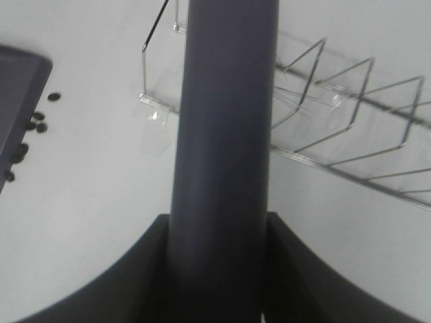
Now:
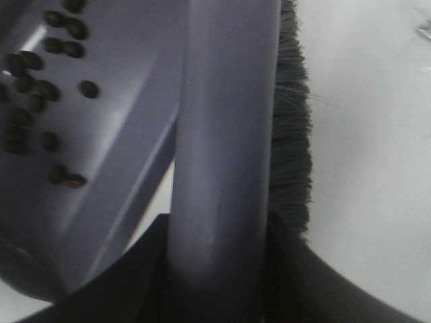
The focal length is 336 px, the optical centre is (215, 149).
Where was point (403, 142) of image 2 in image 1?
[144, 176]
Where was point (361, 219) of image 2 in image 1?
[126, 226]
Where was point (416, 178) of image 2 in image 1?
[155, 195]
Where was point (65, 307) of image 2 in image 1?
on the gripper
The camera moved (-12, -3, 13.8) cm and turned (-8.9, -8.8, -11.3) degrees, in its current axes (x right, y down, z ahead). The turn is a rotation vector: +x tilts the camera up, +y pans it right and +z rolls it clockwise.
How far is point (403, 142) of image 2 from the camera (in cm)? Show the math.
Same point in image 1: (144, 176)
Lens distortion: small
With the camera's turn undone = (144, 176) rotated by (8.9, 8.8, 11.3) degrees = (198, 115)
Parallax in x = 198 - 403 = -205 px
Pixels from centre = 198 - 215 = -17 px
Depth = (focal length * move right - pixels from centre * move ahead) / parallax = (336 * (-12) - (-17) * 13.8) / (-205) = (-4032 - (-234.6)) / (-205) = -3797.4 / (-205) = 18.5 cm
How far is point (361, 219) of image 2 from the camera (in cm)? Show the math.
Same point in image 1: (126, 226)
Lens distortion: small
With the camera's turn undone = (126, 226) rotated by (8.9, 8.8, 11.3) degrees = (173, 158)
Parallax in x = 173 - 361 = -188 px
Pixels from centre = 173 - 215 = -42 px
Depth = (focal length * move right - pixels from centre * move ahead) / parallax = (336 * (-12) - (-42) * 13.8) / (-188) = (-4032 - (-579.6)) / (-188) = -3452.4 / (-188) = 18.4 cm
